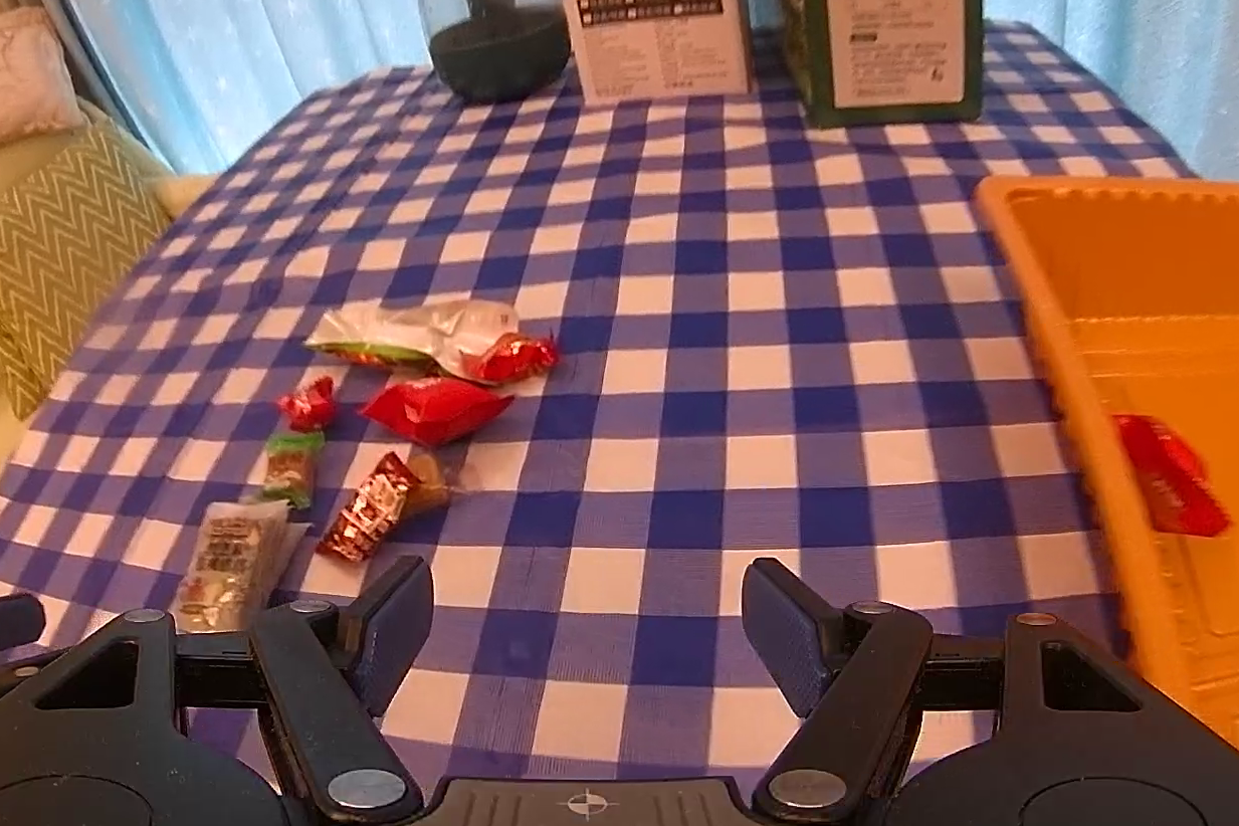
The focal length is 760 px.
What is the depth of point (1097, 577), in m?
0.218
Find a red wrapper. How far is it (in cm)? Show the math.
Pixel: (518, 356)
Opposite edges: (464, 371), (555, 344)
Apparent size = √((555 - 464)² + (371 - 344)²) = 95 px
True size ≈ 4.3 cm
Depth = focal length × true size / apparent size = 760 × 4.3 / 95 = 34.4 cm
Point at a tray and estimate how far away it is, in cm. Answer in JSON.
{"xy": [1221, 311], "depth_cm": 28.0}
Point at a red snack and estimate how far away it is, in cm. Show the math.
Pixel: (434, 410)
Opposite edges: (436, 378), (436, 445)
Apparent size = 445 - 378 = 67 px
True size ≈ 2.9 cm
Depth = focal length × true size / apparent size = 760 × 2.9 / 67 = 32.9 cm
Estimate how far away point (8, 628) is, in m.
0.195
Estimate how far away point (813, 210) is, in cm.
40.3
